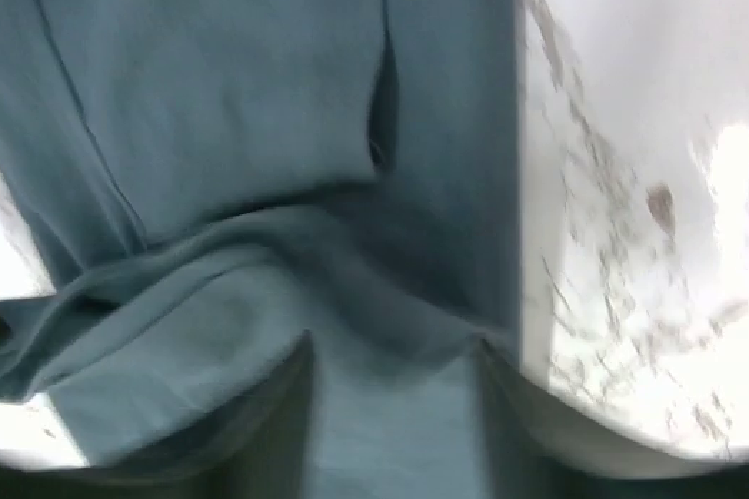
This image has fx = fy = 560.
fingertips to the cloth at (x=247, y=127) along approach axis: 0.082 m.
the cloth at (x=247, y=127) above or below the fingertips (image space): Above.
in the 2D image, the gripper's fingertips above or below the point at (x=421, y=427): Above.
